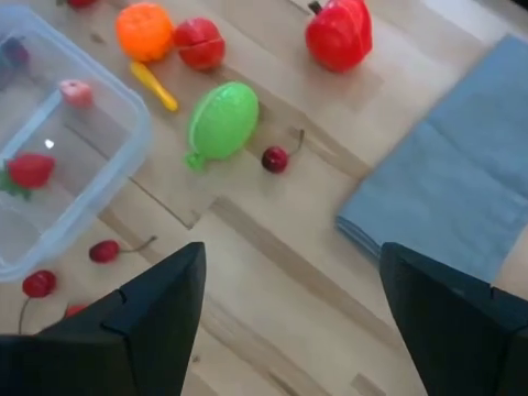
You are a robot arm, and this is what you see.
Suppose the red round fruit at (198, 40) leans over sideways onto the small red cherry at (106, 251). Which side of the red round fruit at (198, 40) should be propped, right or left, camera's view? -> left
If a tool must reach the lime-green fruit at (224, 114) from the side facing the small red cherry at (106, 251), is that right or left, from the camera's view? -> left
